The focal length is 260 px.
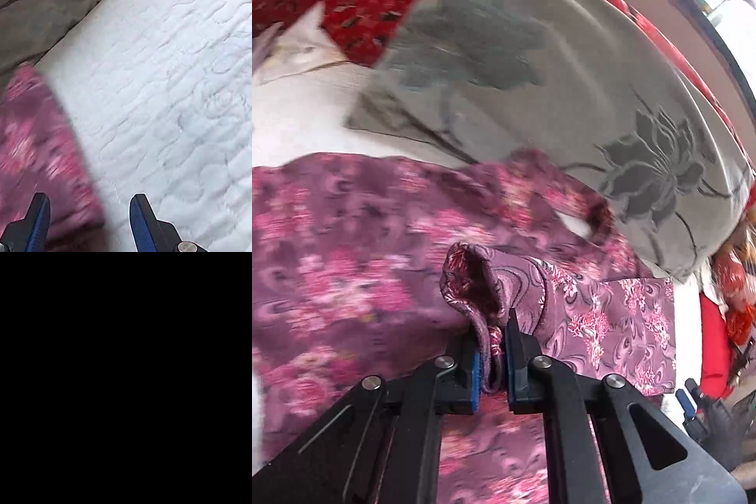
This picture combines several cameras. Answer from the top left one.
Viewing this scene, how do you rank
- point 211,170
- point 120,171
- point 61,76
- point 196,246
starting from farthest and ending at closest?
point 61,76, point 120,171, point 211,170, point 196,246

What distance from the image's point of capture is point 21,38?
26.9 centimetres

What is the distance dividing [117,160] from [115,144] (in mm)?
12

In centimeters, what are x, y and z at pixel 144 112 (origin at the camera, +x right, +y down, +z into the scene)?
(1.3, -0.9, 17.8)

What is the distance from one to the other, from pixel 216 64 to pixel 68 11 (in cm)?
19.3

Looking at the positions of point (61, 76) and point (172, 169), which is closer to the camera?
point (172, 169)

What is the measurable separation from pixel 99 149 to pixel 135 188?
0.144 ft

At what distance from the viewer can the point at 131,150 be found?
0.171 meters

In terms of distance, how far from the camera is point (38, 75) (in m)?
0.270

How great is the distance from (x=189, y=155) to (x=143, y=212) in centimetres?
5.9

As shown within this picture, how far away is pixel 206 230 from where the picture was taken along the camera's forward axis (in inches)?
4.86

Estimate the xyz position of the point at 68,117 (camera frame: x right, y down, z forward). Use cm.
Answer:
(-4.9, -0.8, 21.9)

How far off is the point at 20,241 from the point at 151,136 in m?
0.109

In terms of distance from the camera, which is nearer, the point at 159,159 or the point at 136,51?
the point at 159,159

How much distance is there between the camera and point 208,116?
15.1 cm

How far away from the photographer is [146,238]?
9.0 centimetres

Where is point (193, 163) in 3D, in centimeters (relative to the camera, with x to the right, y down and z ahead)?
(4.0, 2.1, 14.4)

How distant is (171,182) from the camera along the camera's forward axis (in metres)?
0.147

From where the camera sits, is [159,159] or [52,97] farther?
[52,97]

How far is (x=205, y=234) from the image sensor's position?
0.123m

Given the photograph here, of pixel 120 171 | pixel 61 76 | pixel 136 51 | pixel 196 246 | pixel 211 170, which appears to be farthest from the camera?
pixel 61 76

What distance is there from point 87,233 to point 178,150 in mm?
77

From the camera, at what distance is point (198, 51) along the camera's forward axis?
0.174 meters
